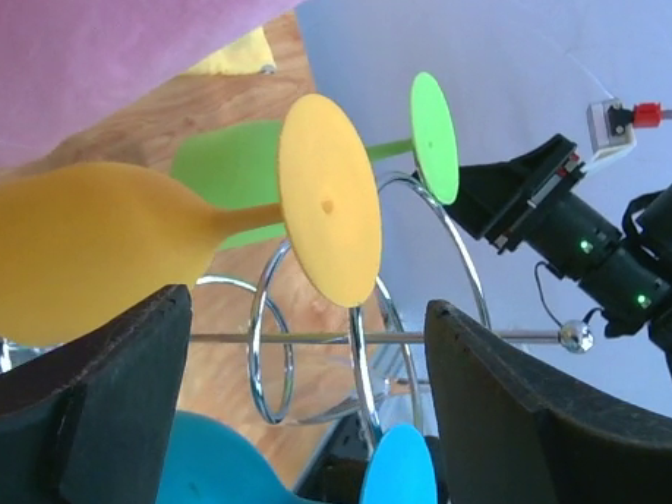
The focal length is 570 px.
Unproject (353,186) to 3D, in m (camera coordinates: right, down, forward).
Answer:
(0.006, -0.025, 0.217)

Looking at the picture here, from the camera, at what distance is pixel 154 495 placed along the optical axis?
0.122m

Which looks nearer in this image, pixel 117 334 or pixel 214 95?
pixel 117 334

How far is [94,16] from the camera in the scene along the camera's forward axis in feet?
0.460

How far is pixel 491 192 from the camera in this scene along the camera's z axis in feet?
1.490

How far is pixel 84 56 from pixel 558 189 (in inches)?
15.29

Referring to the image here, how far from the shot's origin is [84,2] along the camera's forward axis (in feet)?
0.453

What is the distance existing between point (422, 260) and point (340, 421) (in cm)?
26.8

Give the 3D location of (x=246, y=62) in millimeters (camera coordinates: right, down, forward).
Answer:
(-92, -195, 577)

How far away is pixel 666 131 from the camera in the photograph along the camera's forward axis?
647mm

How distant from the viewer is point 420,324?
888 mm

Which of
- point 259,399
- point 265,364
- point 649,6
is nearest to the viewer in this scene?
point 259,399

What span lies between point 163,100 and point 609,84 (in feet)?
1.611

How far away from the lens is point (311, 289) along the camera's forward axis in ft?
2.165

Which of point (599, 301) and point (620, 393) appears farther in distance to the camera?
point (620, 393)

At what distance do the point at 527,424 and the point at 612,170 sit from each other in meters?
0.688

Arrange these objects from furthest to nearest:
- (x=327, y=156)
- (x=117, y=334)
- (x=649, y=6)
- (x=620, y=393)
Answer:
(x=620, y=393)
(x=649, y=6)
(x=327, y=156)
(x=117, y=334)

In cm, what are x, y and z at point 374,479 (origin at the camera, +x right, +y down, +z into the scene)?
(1.3, 8.1, 20.7)

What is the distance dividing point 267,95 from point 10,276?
1.423 feet

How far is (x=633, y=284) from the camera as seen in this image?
44.7 centimetres

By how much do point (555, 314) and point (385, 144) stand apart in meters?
0.543

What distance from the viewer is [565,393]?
8.8 cm
